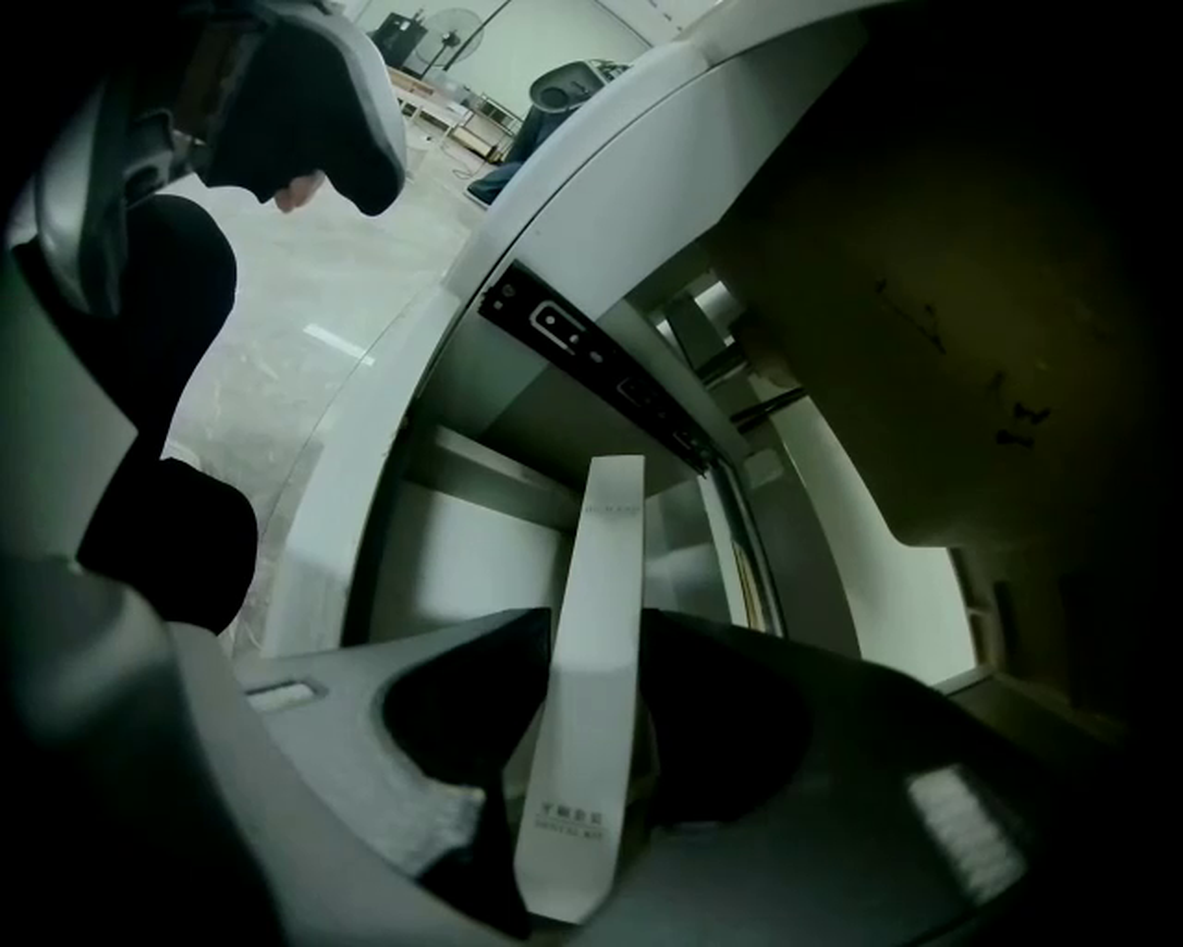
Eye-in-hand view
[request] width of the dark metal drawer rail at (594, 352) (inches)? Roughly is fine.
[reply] 1
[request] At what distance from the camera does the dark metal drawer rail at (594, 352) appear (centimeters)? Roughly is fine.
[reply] 14
